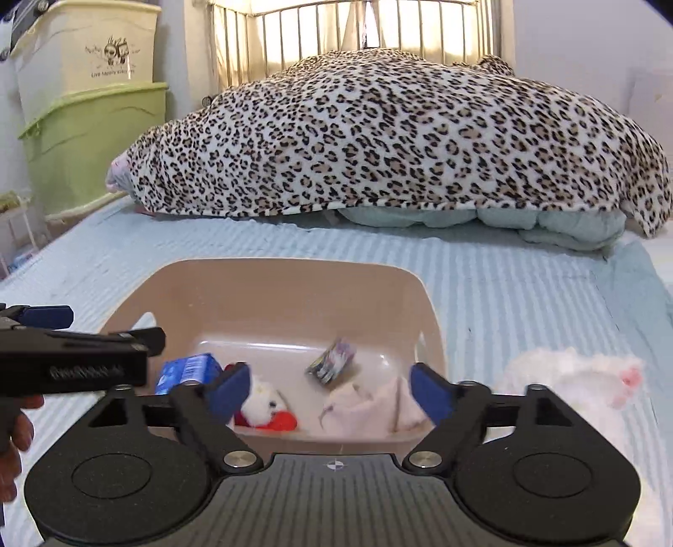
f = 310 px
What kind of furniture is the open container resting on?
It is resting on a bed.
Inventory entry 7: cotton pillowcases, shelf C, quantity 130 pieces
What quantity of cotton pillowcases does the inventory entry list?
The entry lists 130 pieces.
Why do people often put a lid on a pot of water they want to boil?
A lid traps heat and steam, so the water boils faster.
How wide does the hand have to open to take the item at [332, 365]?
3.0 cm
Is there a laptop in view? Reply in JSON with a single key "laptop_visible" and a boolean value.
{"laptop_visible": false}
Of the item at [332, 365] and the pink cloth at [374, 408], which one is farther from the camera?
the item at [332, 365]
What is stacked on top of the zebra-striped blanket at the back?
The blanket isn't zebra-striped; it has a leopard-spot print, and nothing is stacked on top of it.
